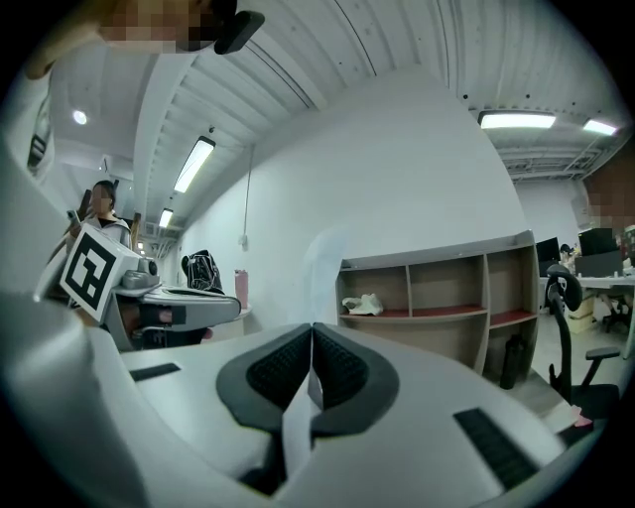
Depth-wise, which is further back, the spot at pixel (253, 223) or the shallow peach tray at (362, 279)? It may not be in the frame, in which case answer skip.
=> skip
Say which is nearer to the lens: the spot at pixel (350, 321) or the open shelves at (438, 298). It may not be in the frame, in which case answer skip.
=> the open shelves at (438, 298)
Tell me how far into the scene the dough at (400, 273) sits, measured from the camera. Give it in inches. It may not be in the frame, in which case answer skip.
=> skip
